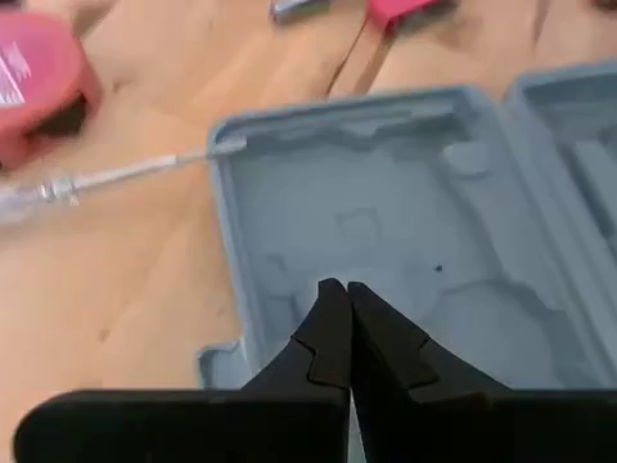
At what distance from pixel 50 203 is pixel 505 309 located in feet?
0.604

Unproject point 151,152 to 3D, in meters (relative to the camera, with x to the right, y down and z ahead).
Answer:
(-0.067, -0.034, 0.179)

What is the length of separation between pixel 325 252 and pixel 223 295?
43 mm

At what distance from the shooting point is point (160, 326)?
0.505ft

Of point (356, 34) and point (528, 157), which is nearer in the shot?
point (528, 157)

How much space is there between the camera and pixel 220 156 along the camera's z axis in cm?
16.7

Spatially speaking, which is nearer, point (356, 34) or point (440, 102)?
point (440, 102)

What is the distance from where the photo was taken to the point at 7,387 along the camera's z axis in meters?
0.141

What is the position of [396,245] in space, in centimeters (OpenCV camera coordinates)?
(3.5, 0.5, 16.7)

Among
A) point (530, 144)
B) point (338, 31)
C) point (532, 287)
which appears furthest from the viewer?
point (338, 31)

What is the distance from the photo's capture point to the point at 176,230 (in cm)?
16.8

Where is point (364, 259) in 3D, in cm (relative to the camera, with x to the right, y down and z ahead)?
(2.2, 1.1, 16.5)

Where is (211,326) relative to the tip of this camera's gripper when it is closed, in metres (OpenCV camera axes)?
(-0.047, 0.015, 0.047)

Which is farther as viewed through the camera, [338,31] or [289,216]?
[338,31]

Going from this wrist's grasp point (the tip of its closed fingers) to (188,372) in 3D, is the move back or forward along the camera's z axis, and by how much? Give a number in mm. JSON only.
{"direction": "forward", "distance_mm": 40}

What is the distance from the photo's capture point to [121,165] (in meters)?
0.175

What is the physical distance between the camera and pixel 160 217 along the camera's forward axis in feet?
0.553

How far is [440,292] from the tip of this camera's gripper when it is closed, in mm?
66

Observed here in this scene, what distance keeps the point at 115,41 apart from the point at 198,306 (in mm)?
135

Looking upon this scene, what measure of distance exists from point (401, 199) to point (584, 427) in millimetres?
144

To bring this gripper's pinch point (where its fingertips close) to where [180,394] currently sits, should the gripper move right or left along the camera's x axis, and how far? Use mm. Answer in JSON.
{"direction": "left", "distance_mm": 22}

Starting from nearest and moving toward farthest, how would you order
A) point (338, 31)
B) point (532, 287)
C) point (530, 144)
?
1. point (532, 287)
2. point (530, 144)
3. point (338, 31)

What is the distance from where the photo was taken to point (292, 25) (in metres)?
0.213

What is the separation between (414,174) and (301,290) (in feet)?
0.235

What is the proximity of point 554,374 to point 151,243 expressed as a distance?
0.531 ft

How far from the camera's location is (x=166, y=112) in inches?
7.34

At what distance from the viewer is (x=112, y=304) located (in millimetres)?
155
